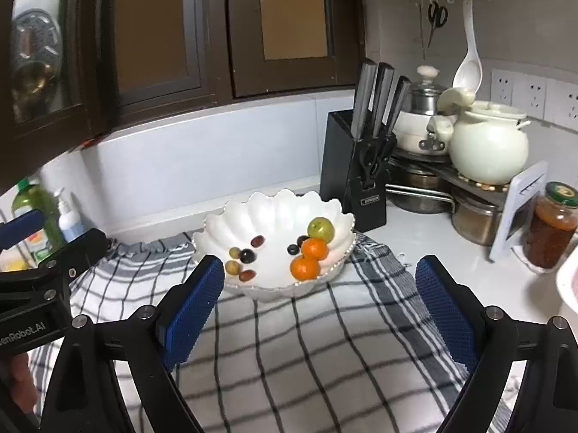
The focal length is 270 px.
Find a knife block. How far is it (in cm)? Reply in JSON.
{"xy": [343, 175], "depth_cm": 49.0}
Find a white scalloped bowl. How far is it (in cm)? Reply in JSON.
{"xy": [281, 218], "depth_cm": 54.5}
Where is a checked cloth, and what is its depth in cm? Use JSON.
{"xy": [350, 361], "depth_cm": 27.1}
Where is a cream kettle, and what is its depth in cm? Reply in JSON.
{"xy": [486, 142], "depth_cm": 36.0}
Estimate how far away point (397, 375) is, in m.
0.244
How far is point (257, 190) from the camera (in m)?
0.608
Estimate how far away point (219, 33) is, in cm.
49.8
